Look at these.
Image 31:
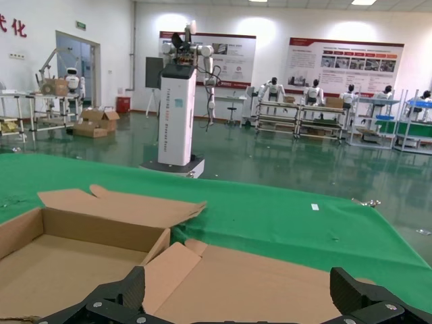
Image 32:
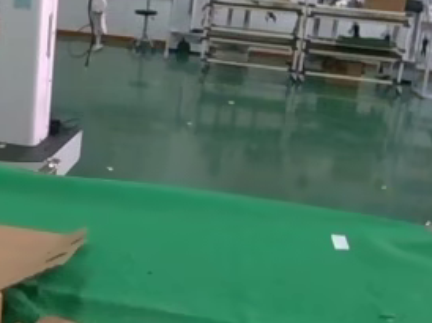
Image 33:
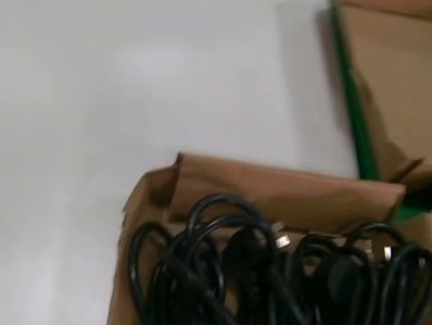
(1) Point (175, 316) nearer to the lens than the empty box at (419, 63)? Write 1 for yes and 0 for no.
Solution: 1
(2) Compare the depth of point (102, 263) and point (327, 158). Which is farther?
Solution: That would be point (327, 158).
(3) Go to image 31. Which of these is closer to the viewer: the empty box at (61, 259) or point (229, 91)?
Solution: Closer: the empty box at (61, 259)
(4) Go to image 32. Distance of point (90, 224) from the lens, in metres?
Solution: The camera is 0.7 metres from point (90, 224).
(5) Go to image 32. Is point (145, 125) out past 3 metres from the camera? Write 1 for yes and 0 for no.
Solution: 1
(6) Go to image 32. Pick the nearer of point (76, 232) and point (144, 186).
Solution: Point (76, 232) is the nearer one.
